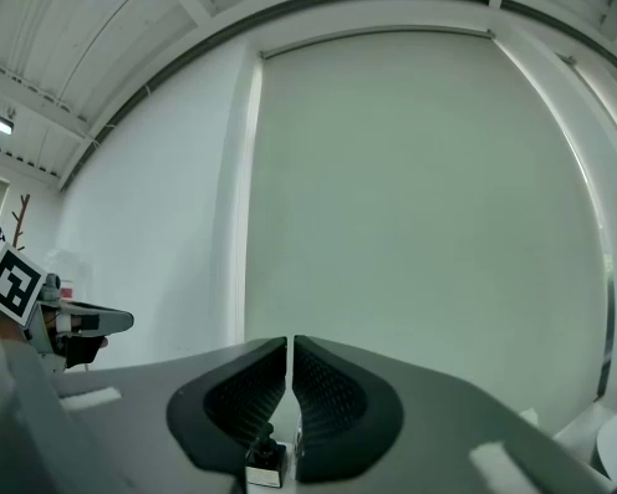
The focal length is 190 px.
Prompt: depth from camera for the spot at column 151, row 183
[centimeters]
Response: 69.1cm

Prompt: Work out which of the spot at column 249, row 322 and the spot at column 373, row 336 is closer to the camera.
Response: the spot at column 373, row 336

Prompt: Depth estimate for the spot at column 260, row 253, please. [centimeters]
Response: 56.2cm

Prompt: is the spot at column 413, row 233 closer than 40cm to the camera
Yes or no?
Response: no

Prompt: Now find how far the spot at column 151, row 183 is from the spot at column 249, row 322. [centimeters]
Response: 79.0cm

Prompt: Quick sanity check: the spot at column 412, row 182 more than 90cm out from the camera? Yes or no?
Response: no

Prompt: Let me check the distance from the spot at column 413, row 233 to the spot at column 412, row 182. [centimeters]
Response: 15.9cm

